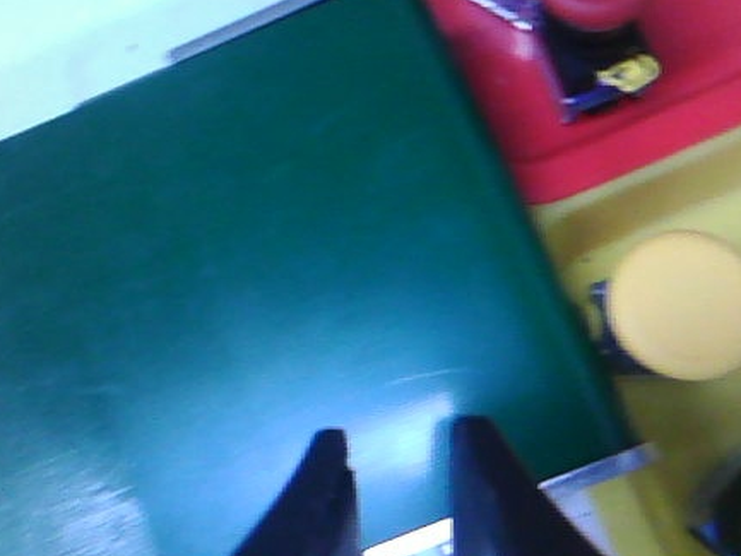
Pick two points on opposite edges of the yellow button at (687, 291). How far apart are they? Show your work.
Physical size ≈ 3.7 cm
Edges: (687, 231), (687, 378)
Size in pixels = 378 − 231 = 147 px
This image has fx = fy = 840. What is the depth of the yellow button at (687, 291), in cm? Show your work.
Depth = focal length × physical size ÷ size in pixels = 840 × 3.7 ÷ 147 = 21.1 cm
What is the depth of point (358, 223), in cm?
23.6
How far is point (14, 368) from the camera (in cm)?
23.9
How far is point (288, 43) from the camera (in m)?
0.249
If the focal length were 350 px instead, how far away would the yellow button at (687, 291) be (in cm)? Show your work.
Depth = focal length × physical size ÷ size in pixels = 350 × 3.7 ÷ 147 = 8.8 cm
